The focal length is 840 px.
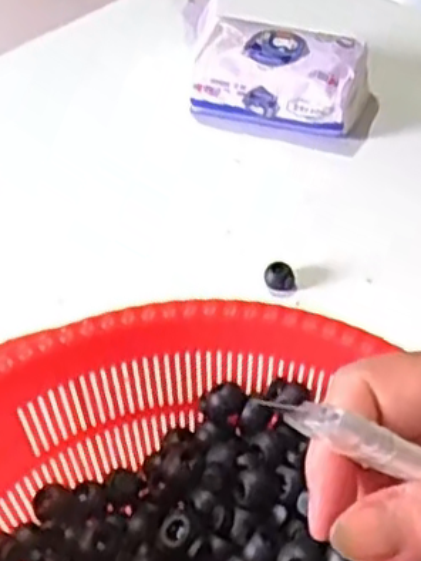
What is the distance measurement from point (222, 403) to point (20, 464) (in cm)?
8.1

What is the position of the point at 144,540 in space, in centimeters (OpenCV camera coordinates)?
(-2.4, 9.7, 33.3)

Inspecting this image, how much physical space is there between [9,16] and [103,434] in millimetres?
1571

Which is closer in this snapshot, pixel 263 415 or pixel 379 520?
pixel 379 520

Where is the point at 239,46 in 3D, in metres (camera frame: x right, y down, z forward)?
(0.019, -0.154, 0.542)

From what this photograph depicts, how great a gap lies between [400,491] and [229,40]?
397 millimetres

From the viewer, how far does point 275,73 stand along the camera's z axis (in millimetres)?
518

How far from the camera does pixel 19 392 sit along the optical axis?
324 mm

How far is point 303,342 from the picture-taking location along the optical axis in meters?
0.328

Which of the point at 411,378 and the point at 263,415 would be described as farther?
the point at 263,415

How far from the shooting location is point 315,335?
12.87 inches

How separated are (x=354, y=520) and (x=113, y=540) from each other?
0.153 meters

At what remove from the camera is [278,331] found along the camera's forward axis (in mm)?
329

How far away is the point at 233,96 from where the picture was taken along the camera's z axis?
529mm

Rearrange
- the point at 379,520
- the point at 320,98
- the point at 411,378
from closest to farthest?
the point at 379,520 → the point at 411,378 → the point at 320,98

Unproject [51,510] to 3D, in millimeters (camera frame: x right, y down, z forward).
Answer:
(-60, 87, 337)

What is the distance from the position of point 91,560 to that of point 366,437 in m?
0.161

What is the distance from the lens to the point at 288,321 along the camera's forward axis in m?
0.330

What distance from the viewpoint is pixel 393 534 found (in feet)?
0.675

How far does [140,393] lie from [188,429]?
2.7cm

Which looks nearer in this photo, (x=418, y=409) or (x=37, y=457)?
(x=418, y=409)

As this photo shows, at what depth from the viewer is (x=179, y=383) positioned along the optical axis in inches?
13.78

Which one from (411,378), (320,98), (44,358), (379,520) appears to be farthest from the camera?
(320,98)
